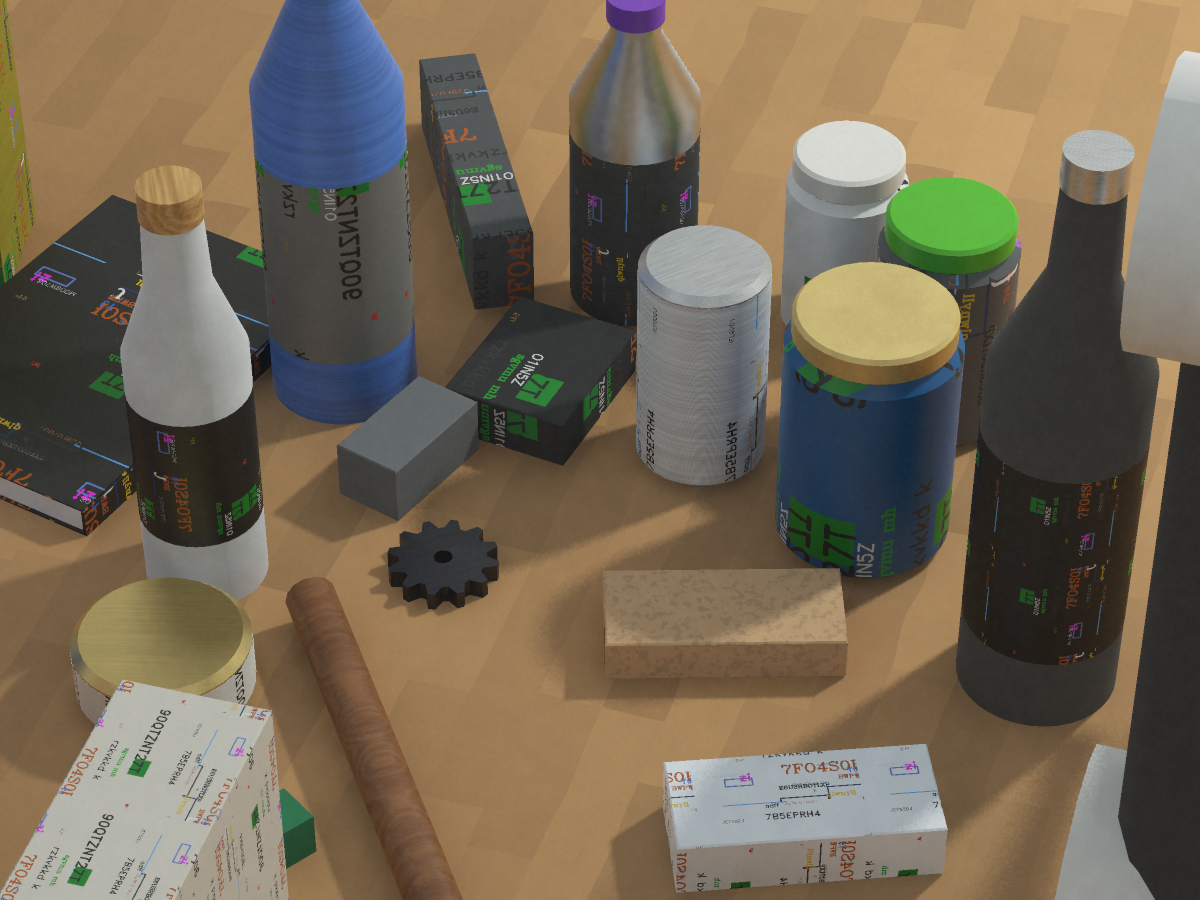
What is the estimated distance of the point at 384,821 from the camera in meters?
1.451

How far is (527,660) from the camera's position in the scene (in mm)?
1561

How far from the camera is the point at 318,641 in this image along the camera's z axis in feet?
5.042

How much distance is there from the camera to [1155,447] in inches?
66.21

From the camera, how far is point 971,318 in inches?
63.79

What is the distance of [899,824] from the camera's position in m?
1.439

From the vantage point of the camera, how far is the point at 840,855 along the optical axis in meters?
1.442

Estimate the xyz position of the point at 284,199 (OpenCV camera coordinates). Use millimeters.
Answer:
(-156, -124, 1610)

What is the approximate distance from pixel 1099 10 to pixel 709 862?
2.509 feet

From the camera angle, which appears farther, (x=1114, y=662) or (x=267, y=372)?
(x=267, y=372)

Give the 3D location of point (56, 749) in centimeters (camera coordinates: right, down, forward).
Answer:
(-25.2, 13.9, 151.5)

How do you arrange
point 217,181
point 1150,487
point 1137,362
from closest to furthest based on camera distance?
point 1137,362
point 1150,487
point 217,181

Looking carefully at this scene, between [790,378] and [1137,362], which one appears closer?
[1137,362]

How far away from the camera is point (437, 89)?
1.846 m

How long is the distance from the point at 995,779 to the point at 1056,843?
4.6 centimetres

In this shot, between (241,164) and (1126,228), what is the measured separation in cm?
50.4

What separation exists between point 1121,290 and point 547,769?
1.132 feet

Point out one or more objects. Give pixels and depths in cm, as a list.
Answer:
- gear (443, 564): 159.8 cm
- bottle (1059, 466): 142.5 cm
